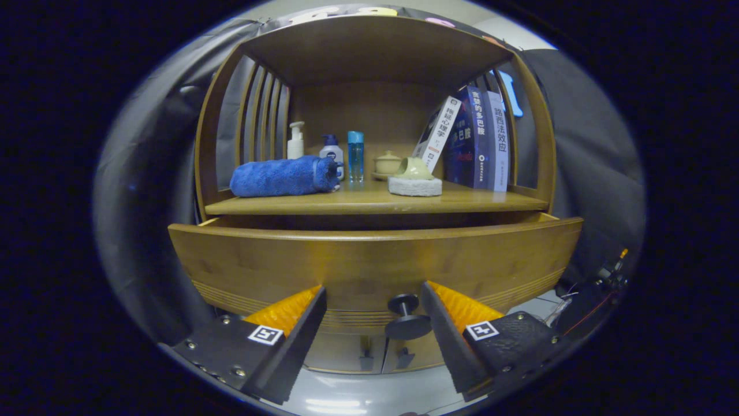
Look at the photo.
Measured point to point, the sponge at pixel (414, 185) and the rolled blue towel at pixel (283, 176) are 7.1 in apart.
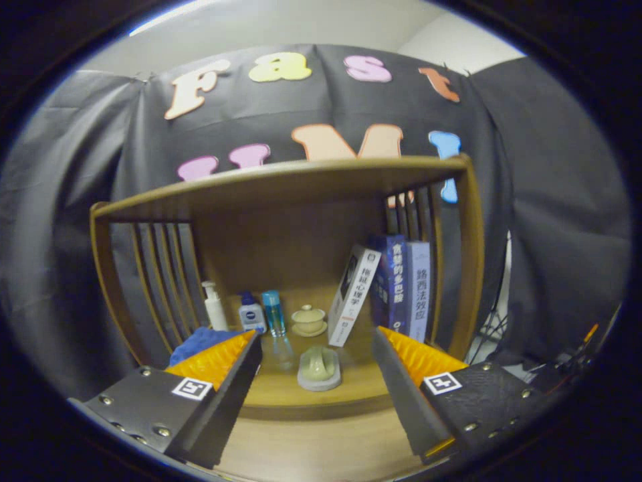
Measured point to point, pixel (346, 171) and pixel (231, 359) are 9.3 in apart.
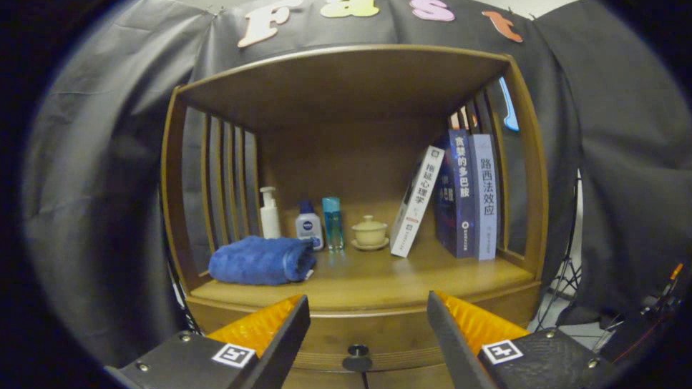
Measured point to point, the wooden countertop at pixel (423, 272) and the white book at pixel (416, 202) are 6.1 in apart.
